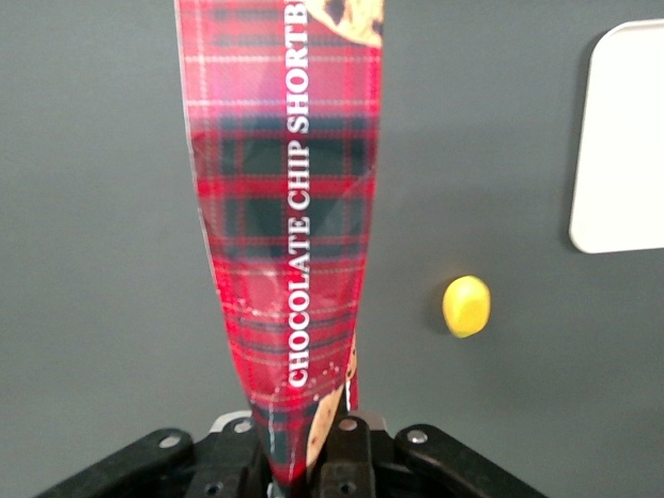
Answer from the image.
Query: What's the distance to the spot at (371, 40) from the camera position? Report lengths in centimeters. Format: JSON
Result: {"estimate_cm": 7.2}
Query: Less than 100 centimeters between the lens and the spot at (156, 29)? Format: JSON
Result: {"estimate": true}
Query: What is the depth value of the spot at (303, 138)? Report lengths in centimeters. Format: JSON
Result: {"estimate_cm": 7.3}
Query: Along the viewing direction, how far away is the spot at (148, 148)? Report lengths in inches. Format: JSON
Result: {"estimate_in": 19.0}
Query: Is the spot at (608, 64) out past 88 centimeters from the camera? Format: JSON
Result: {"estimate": false}
